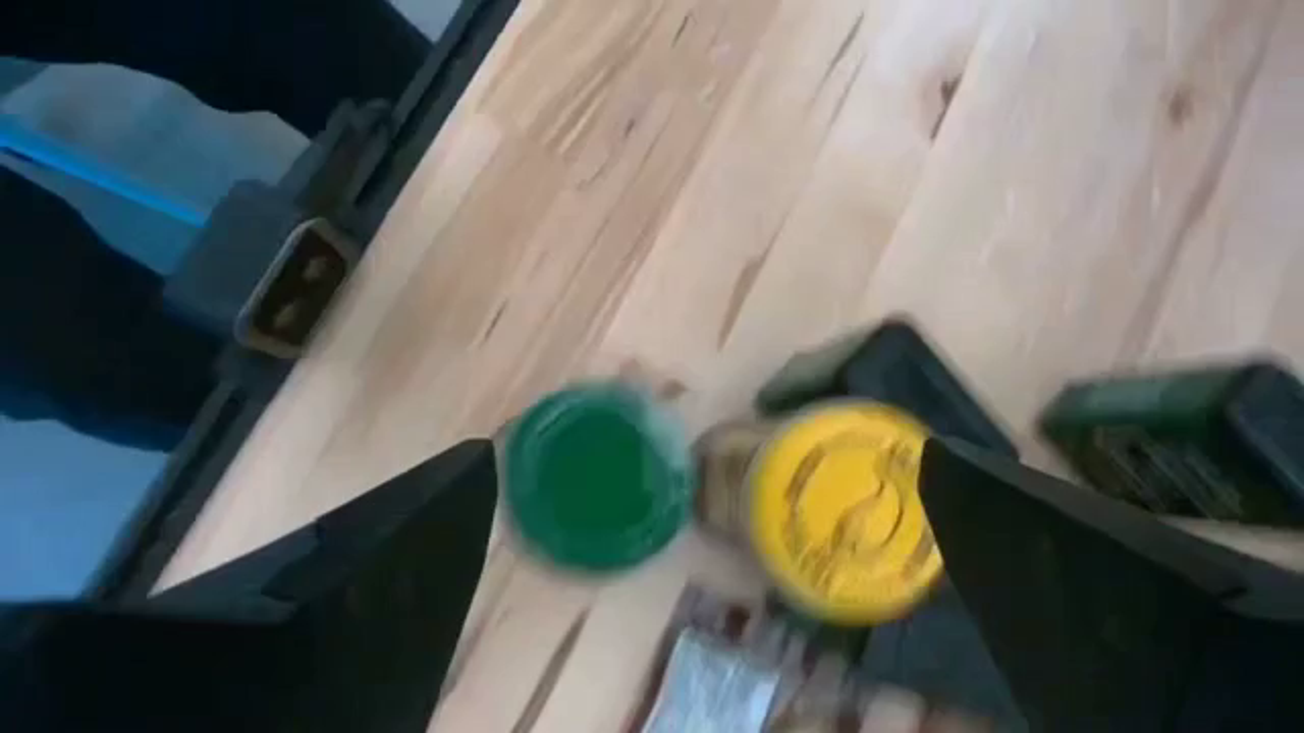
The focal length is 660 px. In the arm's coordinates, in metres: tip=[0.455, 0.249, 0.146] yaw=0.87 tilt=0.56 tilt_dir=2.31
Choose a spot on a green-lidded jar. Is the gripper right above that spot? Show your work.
Green-lidded jar: at (595, 450)
Where the gripper would land: (685, 480)
Error right in the picture ≈ -0.019 m
Error up in the picture ≈ 0.006 m
Picture right, in the arm's axes = (cos(yaw), sin(yaw)) = (cos(0.87), sin(0.87)) = (0.645, 0.764)
Picture up, in the arm's axes = (-sin(yaw), cos(yaw)) = (-0.764, 0.645)
Move = error right * picture right + error up * picture up = -0.019 * (0.645, 0.764) + 0.006 * (-0.764, 0.645) = (-0.017, -0.011) m
New position = tip + move = (0.455, 0.249) + (-0.017, -0.011) = (0.438, 0.238) m
Distance to move = sqrt((-0.017)^2 + (-0.011)^2) = 0.02025 m
Lined up (within 0.02 m)? 0.02025 >= 0.02, so no
